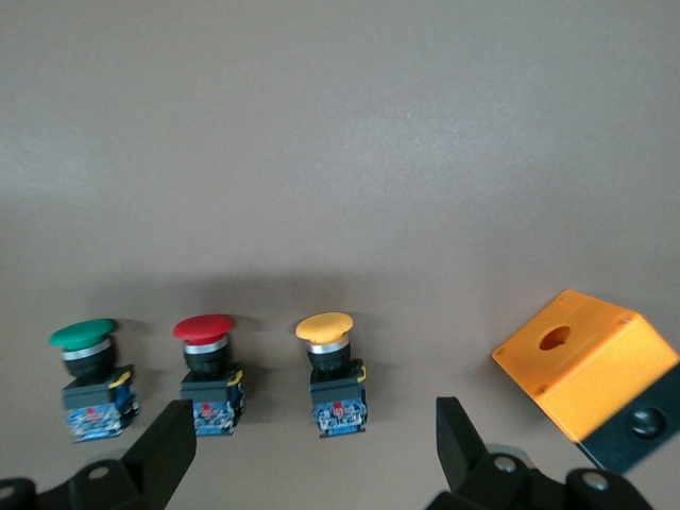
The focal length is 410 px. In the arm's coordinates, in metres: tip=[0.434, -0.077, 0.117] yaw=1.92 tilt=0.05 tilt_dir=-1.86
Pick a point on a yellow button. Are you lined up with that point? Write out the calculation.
Yellow button: at (332, 367)
Going straight down, the gripper lands at: (330, 336)
Offset right in the image ≈ 0.001 m
Offset up in the image ≈ -0.022 m
Image right, in the arm's axes = (cos(yaw), sin(yaw)) = (cos(1.92), sin(1.92)) = (-0.342, 0.940)
Image up, in the arm's axes = (-sin(yaw), cos(yaw)) = (-0.940, -0.342)
Move = offset right × image right + offset up × image up = 0.001 × (-0.342, 0.940) + (-0.022) × (-0.940, -0.342) = (0.020, 0.008) m
New position = tip + move = (0.434, -0.077) + (0.020, 0.008) = (0.454, -0.069) m
Length of the move = √(0.020² + 0.008²) = 0.022 m
Lined up (within 0.02 m)? 0.022 ≥ 0.02, so no
